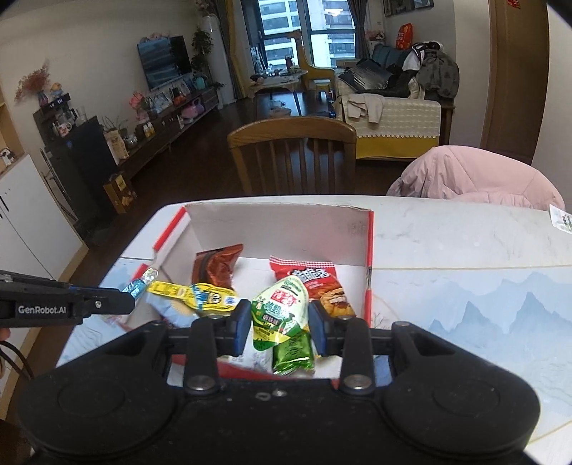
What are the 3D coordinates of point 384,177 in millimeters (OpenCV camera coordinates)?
(748, -480, 1801)

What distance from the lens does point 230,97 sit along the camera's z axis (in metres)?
4.168

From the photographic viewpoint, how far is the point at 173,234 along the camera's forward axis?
368mm

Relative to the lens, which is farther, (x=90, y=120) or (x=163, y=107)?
(x=163, y=107)

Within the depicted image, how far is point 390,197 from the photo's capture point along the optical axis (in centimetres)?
50.4

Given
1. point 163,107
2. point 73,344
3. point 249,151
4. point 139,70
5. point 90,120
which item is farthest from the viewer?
point 163,107

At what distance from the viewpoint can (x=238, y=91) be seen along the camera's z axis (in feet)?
13.699

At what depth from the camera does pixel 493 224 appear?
405 millimetres

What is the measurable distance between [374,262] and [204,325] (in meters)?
0.353

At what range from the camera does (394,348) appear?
8.2 cm

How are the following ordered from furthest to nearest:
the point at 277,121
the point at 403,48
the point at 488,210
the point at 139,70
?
the point at 139,70 → the point at 403,48 → the point at 277,121 → the point at 488,210

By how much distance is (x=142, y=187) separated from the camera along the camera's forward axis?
2397 mm

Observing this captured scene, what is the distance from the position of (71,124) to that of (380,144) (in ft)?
8.282

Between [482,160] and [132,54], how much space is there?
3565 mm

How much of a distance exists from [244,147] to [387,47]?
3.131 m

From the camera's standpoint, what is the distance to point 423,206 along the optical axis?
47.3 cm

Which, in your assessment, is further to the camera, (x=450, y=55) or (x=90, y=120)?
(x=90, y=120)

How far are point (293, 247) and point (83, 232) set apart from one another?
2261mm

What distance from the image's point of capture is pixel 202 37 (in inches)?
126.46

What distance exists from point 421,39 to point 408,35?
0.331 m

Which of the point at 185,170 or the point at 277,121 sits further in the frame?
the point at 185,170

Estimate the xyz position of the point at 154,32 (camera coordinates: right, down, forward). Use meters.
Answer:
(-1.731, -2.885, 2.465)

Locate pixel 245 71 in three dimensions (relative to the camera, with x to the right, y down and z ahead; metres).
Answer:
(-0.632, -3.041, 3.967)
